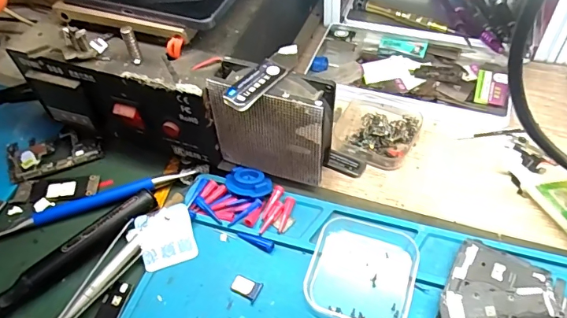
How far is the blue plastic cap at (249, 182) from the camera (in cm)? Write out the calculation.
Opposite edges: (225, 178), (273, 186)
True size: about 3.6 cm
Size in pixels = sqrt((273 - 225)^2 + (186 - 178)^2) = 49 px
Focal length: about 440 px
Depth = focal length * true size / size in pixels = 440 * 3.6 / 49 = 32.3 cm
